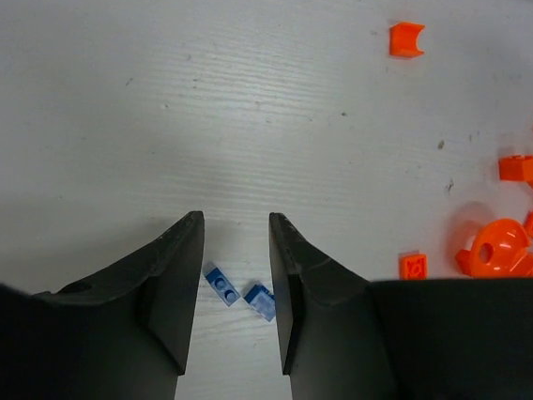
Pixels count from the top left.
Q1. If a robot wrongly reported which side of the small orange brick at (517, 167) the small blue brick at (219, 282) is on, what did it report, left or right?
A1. right

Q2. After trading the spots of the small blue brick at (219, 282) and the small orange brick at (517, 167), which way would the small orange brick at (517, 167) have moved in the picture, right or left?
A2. left

